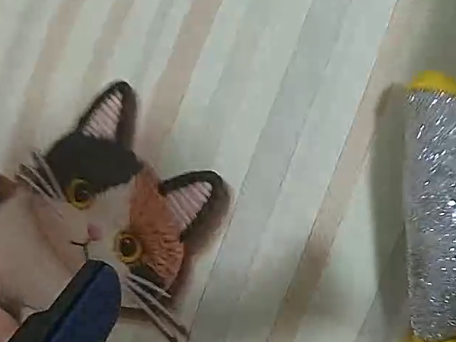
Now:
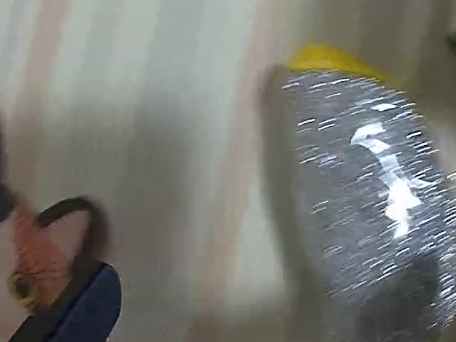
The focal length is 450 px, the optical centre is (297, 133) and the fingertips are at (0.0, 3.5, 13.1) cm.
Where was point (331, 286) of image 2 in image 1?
[421, 260]
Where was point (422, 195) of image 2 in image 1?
out of view
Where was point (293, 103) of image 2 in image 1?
[413, 113]
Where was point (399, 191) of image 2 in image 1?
out of view
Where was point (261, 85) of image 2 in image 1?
[377, 99]
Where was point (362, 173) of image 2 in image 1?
out of view
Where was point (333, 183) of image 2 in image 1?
[435, 178]
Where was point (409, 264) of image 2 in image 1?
out of view
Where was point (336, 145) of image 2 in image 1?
[443, 148]
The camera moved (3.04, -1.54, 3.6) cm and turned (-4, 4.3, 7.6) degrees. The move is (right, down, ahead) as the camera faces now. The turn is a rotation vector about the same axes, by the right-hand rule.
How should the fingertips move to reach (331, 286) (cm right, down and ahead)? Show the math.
Same point in image 1: (421, 260)
Lens distortion: significant, but it mostly cancels in the depth
Corrected for the turn = (421, 260) rotated by (4, -4.3, -7.6) degrees = (397, 210)
Parallax in y = 210 - 286 = -76 px
Pixels from centre = 210 - 133 = 77 px
Depth = (focal length * move down - pixels from centre * move ahead) / parallax = (450 * (-1.54) - 77 * 3.6) / (-76) = (-693 - 277.2) / (-76) = -970.2 / (-76) = 12.8 cm
Right of the camera ~ 1.0 cm
Down from the camera ~ 4.5 cm
From the fingertips = (right, down, depth) - fingertips = (1.0, 4.5, 12.8) - (0.0, 3.5, 13.1) = (1.0, 1.0, -0.3) cm
Between the fingers? yes
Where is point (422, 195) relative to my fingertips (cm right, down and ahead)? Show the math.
Same point in image 1: out of view, so can't triangulate
Depth ~ 13.5 cm
Right of the camera ~ 3.9 cm
Down from the camera ~ 1.9 cm
From the fingertips = (right, down, depth) - fingertips = (3.9, 1.9, 13.5) - (0.0, 3.5, 13.1) = (3.9, -1.6, 0.4) cm
Between the fingers? maybe
